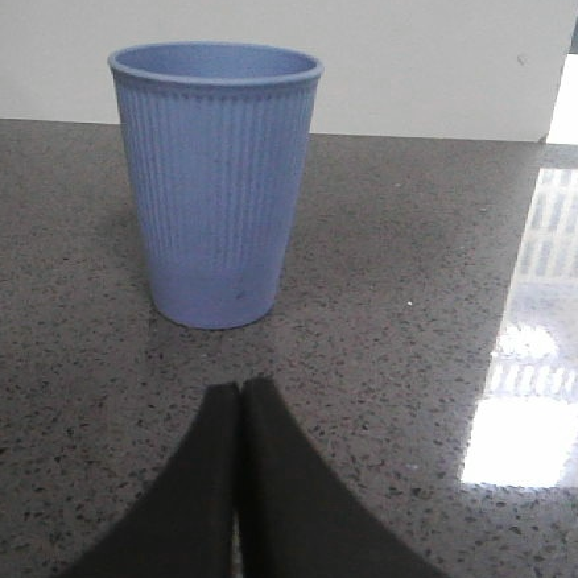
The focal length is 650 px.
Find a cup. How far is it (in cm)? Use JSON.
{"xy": [214, 182], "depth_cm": 23.3}
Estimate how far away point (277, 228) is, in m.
0.26
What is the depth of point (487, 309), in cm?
30.2
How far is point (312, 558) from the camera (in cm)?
6.4
